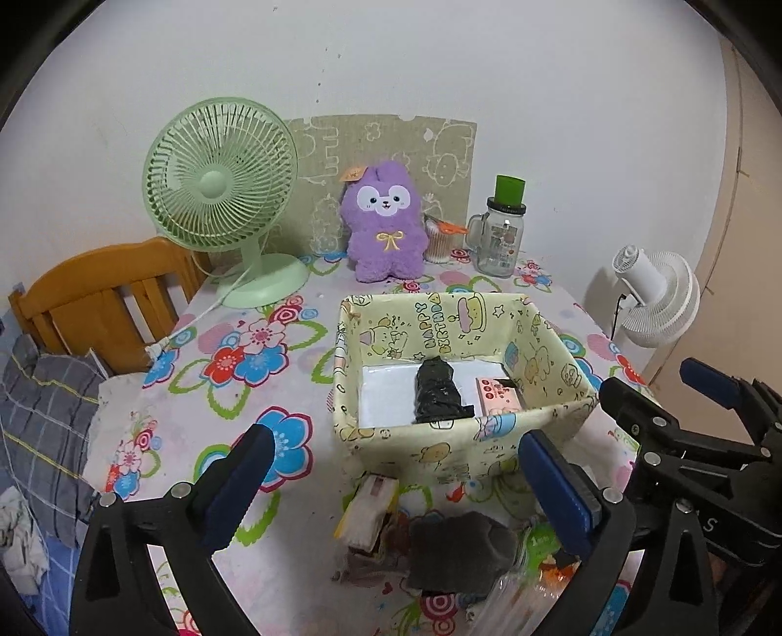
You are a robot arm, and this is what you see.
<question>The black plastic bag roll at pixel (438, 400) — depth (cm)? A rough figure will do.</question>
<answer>27</answer>
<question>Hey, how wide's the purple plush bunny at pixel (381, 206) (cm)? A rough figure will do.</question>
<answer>12</answer>
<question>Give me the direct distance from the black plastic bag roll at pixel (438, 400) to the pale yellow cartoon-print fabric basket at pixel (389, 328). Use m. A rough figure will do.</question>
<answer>0.09</answer>
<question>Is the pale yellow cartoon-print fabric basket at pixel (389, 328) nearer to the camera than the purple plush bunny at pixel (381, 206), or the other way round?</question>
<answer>pale yellow cartoon-print fabric basket</answer>
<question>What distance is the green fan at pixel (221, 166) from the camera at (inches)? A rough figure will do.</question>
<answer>10</answer>
